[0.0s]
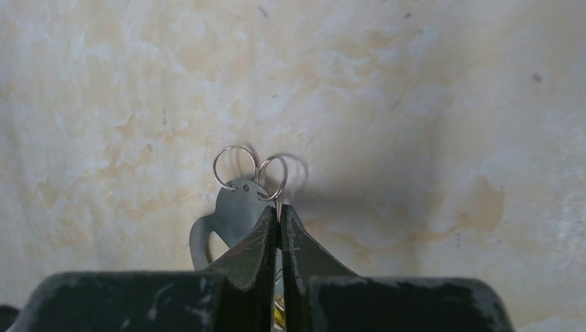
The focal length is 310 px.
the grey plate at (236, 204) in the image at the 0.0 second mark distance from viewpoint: 16.9 cm
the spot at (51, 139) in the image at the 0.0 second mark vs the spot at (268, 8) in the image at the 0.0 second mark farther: the spot at (51, 139) in the image at the 0.0 second mark
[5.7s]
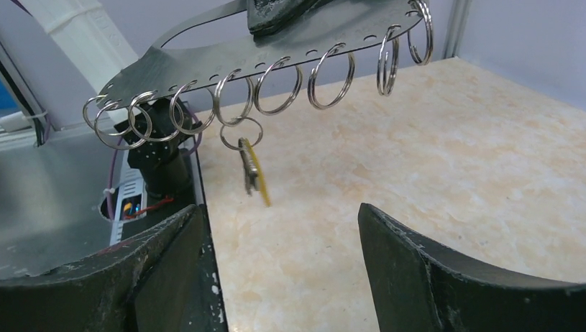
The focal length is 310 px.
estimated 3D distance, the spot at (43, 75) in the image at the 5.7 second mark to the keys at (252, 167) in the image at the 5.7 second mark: 46.8 cm
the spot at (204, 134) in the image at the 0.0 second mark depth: 17.8 cm
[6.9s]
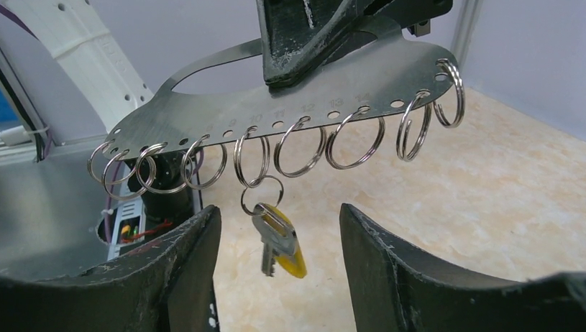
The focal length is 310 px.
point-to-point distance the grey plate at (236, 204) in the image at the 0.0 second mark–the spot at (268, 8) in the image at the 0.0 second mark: 10.0 cm
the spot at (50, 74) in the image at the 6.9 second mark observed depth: 58.5 cm
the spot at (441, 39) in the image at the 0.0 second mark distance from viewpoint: 11.3 cm
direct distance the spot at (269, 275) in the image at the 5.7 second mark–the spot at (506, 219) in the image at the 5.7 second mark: 31.1 cm
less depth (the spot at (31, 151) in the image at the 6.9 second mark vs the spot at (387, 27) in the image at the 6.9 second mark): the spot at (387, 27) in the image at the 6.9 second mark
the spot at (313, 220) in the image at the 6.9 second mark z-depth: 45.6 cm
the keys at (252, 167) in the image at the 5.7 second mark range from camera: 51.5 cm
